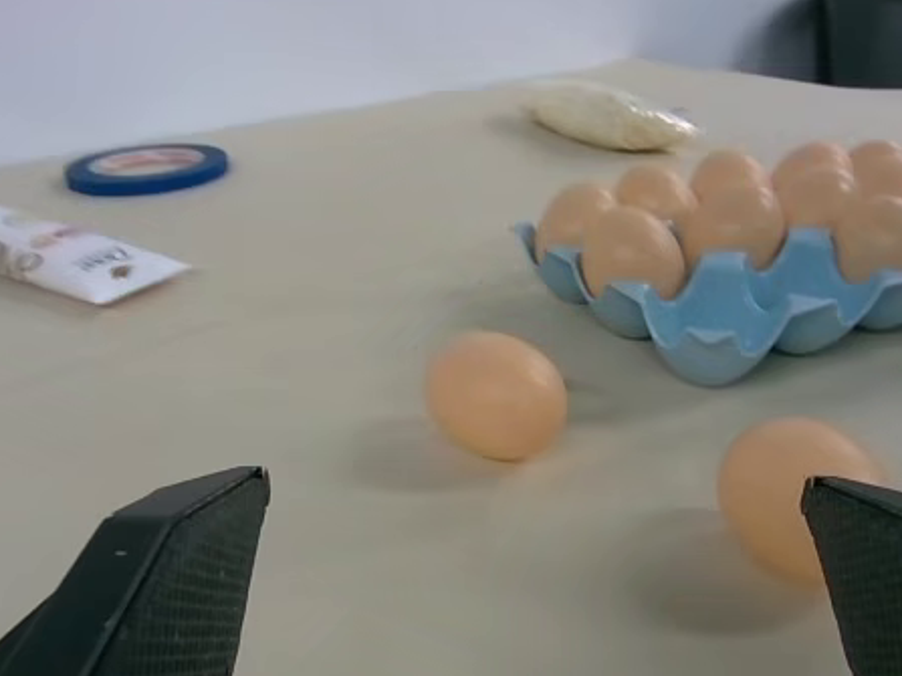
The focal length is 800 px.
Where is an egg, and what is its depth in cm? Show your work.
Pixel: (632, 245)
Endpoints: (584, 250), (681, 253)
Apparent span = √((681 - 584)² + (253 - 250)²) = 97 px
Real span ≈ 3.8 cm
Distance = focal length × real span / apparent span = 800 × 3.8 / 97 = 31.3 cm
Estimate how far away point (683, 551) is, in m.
0.215
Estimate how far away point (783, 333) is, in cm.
29.0
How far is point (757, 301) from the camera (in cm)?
30.6
